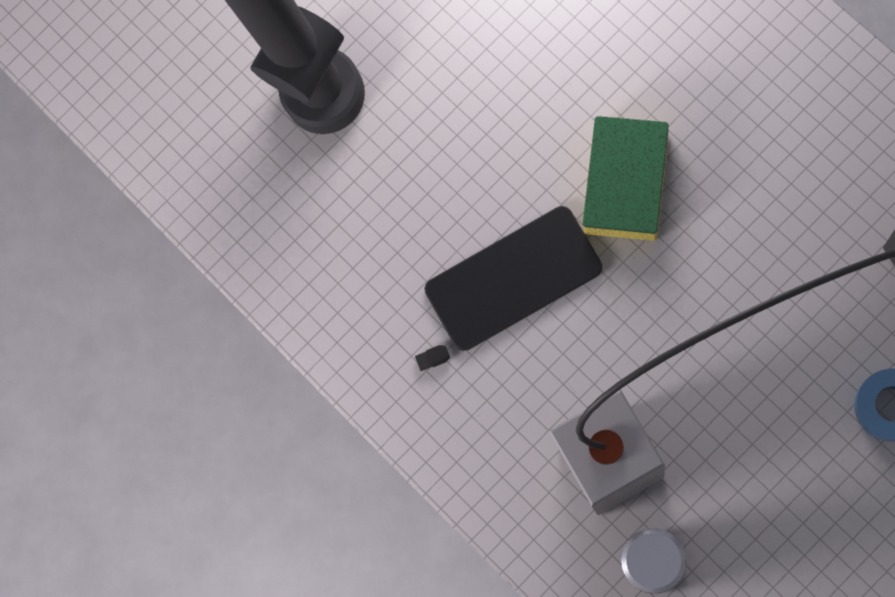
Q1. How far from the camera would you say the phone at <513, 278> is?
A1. 1.55 meters.

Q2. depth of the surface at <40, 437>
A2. 2.48 meters.

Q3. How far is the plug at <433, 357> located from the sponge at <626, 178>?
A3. 0.24 meters.

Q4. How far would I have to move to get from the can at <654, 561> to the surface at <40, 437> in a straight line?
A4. 1.37 meters.

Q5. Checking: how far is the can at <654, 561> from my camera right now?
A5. 1.36 meters.

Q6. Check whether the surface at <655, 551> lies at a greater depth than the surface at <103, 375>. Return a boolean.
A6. False

